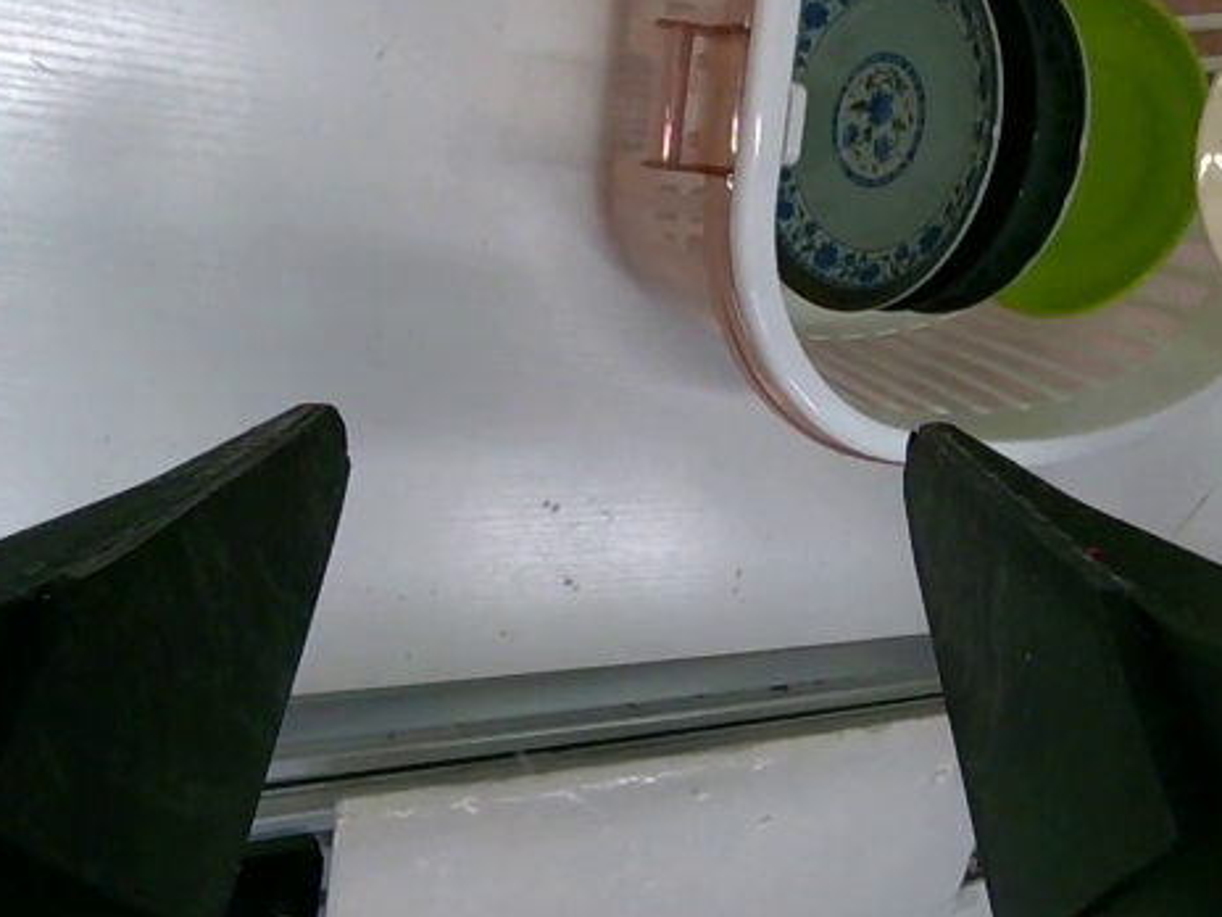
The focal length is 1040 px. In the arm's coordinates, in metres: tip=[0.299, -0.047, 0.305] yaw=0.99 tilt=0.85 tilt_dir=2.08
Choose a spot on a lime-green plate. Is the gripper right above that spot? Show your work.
Lime-green plate: at (1125, 222)
Spot straight below the gripper: (295, 256)
Offset right in the picture ≈ 0.322 m
Offset up in the picture ≈ 0.015 m
Picture right, in the arm's axes = (cos(yaw), sin(yaw)) = (cos(0.99), sin(0.99)) = (0.549, 0.836)
Picture up, in the arm's axes = (-sin(yaw), cos(yaw)) = (-0.836, 0.549)
Move = offset right × picture right + offset up × picture up = 0.322 × (0.549, 0.836) + 0.015 × (-0.836, 0.549) = (0.164, 0.277) m
Target = tip + move = (0.299, -0.047) + (0.164, 0.277) = (0.463, 0.230) m
Length of the move = √(0.164² + 0.277²) = 0.322 m
Lined up (within 0.02 m)? 0.322 ≥ 0.02, so no
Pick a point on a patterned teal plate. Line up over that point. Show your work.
Patterned teal plate: at (899, 56)
Spot straight below the gripper: (295, 256)
Offset right in the picture ≈ 0.209 m
Offset up in the picture ≈ 0.079 m
Picture right, in the arm's axes = (cos(yaw), sin(yaw)) = (cos(0.99), sin(0.99)) = (0.549, 0.836)
Picture up, in the arm's axes = (-sin(yaw), cos(yaw)) = (-0.836, 0.549)
Move = offset right × picture right + offset up × picture up = 0.209 × (0.549, 0.836) + 0.079 × (-0.836, 0.549) = (0.049, 0.218) m
Target = tip + move = (0.299, -0.047) + (0.049, 0.218) = (0.348, 0.171) m
Length of the move = √(0.049² + 0.218²) = 0.223 m
Lined up before moving (within 0.02 m)? 0.223 ≥ 0.02, so no
